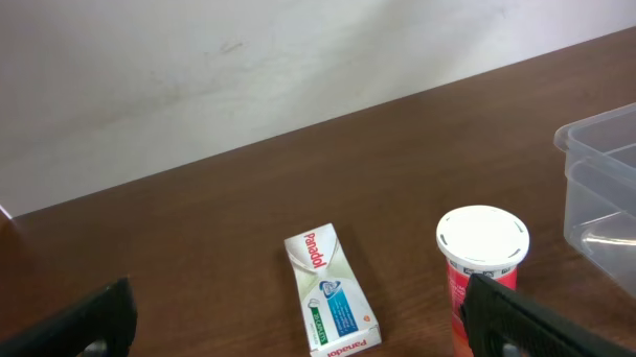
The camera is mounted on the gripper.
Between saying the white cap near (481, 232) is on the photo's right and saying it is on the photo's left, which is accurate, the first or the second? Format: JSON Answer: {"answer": "the first"}
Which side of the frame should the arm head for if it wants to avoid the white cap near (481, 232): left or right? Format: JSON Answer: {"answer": "left"}
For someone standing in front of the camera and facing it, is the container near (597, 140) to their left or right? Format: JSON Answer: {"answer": "left"}
